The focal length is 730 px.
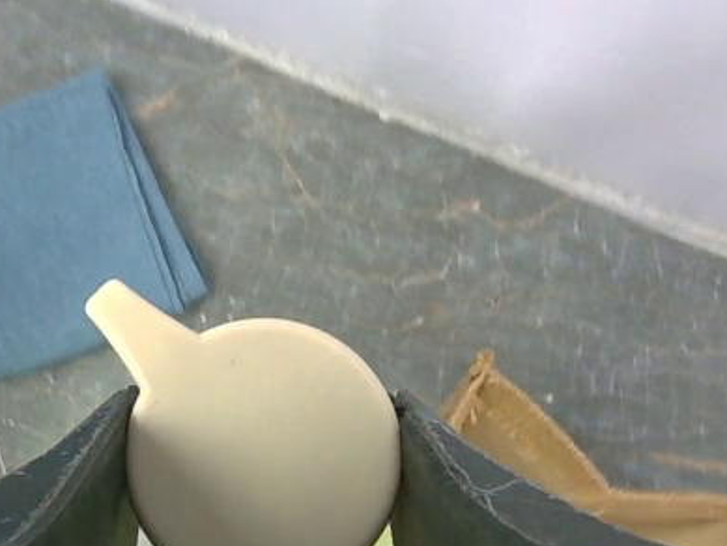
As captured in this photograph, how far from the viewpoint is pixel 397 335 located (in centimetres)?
56.5

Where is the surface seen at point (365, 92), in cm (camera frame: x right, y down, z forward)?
(0.0, -15.0, 62.7)

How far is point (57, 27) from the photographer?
65.5cm

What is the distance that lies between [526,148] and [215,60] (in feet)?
0.902

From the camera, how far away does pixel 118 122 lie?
0.591 m

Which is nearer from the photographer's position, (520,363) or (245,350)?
(245,350)

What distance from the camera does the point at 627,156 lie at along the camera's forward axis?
56.6cm

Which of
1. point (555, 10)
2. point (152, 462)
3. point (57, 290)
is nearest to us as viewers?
point (152, 462)

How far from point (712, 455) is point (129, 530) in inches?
20.52

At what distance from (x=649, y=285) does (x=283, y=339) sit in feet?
1.693

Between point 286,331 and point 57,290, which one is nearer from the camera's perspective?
point 286,331

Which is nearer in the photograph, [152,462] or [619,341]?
[152,462]

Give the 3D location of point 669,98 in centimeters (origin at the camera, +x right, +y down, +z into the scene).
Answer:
(19.5, -11.1, 50.5)

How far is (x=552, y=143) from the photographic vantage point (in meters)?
0.586

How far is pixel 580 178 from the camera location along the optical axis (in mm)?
602

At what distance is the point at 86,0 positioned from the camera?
0.666 m

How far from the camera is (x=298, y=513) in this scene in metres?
0.119

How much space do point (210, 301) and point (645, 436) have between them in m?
0.339

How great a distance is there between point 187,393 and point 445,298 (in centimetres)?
46.6

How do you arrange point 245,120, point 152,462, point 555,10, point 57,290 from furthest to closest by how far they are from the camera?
point 245,120, point 57,290, point 555,10, point 152,462

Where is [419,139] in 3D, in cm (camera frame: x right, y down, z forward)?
(4.4, -10.9, 62.4)

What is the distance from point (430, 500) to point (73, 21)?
66.8 cm

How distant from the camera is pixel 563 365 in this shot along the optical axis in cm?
56.2
